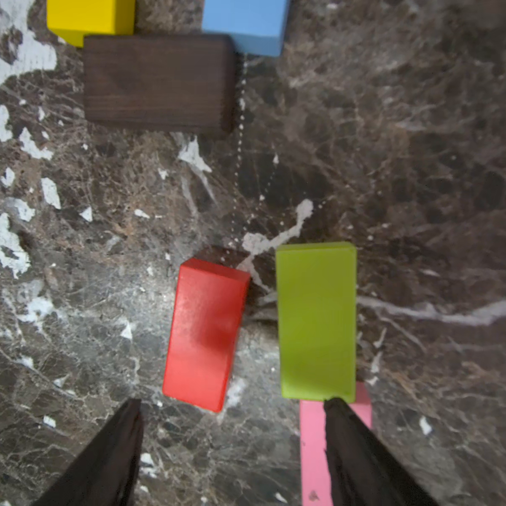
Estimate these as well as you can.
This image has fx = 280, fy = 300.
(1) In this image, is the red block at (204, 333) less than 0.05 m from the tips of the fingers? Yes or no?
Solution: yes
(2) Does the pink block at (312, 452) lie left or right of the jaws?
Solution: The pink block at (312, 452)? right.
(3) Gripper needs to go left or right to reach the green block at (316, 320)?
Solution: Hmm, right.
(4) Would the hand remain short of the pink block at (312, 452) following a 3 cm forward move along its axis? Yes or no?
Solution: no
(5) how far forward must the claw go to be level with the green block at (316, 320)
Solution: Looks like 2.7 cm.
